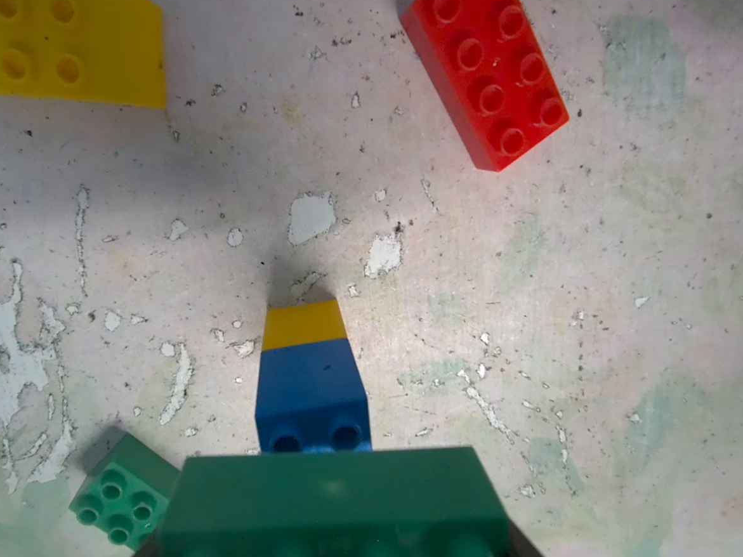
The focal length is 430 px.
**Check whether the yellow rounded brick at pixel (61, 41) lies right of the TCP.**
no

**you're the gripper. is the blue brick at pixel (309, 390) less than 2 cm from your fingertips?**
no

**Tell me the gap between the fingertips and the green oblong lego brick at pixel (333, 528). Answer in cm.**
3 cm

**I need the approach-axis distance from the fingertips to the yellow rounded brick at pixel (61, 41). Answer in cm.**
9 cm

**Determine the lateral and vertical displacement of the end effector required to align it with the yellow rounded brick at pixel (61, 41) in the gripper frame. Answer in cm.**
left 9 cm, up 9 cm

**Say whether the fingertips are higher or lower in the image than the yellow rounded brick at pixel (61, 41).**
lower

